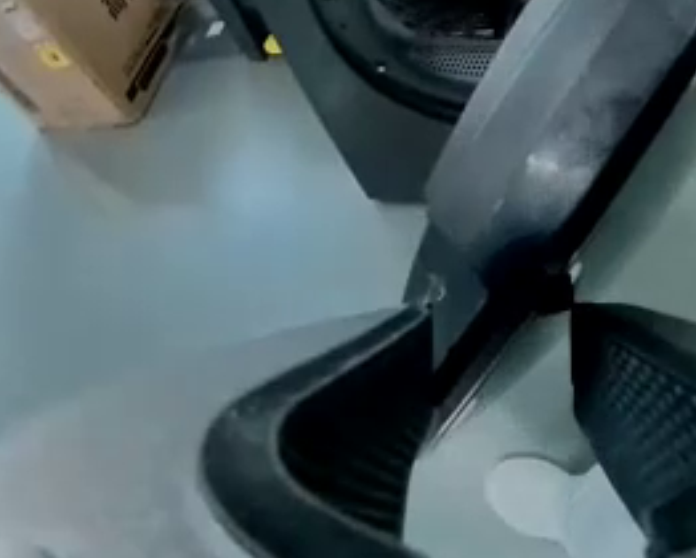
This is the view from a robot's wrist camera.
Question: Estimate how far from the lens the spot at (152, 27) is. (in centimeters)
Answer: 105.2 cm.

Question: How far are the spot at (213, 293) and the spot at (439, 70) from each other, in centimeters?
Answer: 63.3 cm.

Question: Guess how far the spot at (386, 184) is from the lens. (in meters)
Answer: 0.704 m.

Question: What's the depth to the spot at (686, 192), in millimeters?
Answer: 585 mm.

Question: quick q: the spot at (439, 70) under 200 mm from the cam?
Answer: No.

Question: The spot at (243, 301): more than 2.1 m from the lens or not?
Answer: No.

